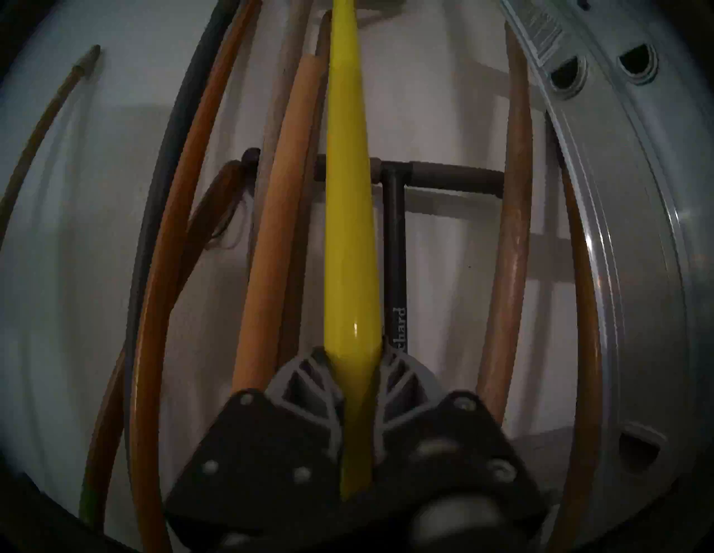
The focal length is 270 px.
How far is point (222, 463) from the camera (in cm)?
5.5
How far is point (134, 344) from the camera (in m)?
0.221
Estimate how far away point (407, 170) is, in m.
0.344
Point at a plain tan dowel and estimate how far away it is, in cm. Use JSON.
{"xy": [256, 354], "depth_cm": 19.9}
